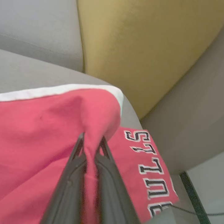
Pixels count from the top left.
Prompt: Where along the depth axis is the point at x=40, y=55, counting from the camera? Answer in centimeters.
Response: 45 cm

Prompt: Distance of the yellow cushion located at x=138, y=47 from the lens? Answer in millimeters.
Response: 463 mm

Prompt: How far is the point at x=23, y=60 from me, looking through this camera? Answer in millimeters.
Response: 320 mm

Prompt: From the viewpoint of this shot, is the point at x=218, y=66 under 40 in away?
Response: Yes

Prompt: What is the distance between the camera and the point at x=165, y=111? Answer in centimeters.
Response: 66 cm

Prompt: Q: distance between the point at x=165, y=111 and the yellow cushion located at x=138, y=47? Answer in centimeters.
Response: 30 cm

